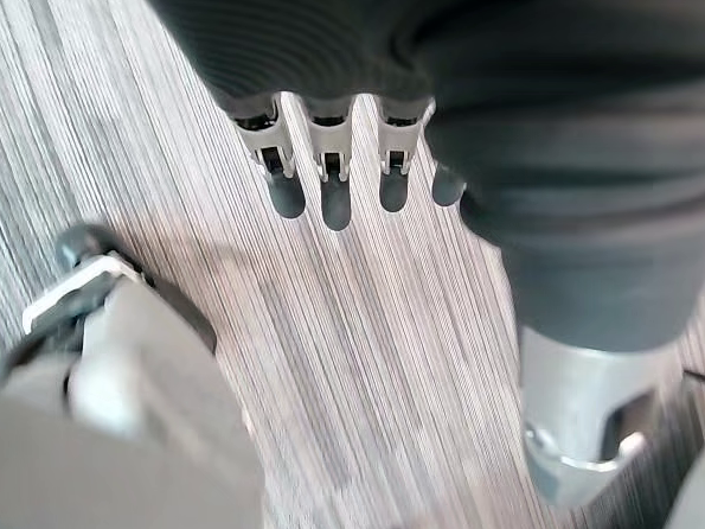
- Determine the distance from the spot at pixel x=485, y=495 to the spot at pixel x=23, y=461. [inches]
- 26.0 inches.
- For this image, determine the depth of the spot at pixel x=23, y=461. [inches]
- 3.6 inches.
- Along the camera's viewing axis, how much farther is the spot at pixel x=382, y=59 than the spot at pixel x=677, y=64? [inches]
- 1.2 inches.
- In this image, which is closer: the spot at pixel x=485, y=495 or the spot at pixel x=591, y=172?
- The spot at pixel x=591, y=172.
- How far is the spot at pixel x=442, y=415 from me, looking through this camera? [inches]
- 21.8 inches.
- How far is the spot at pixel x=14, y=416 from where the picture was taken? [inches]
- 4.0 inches.
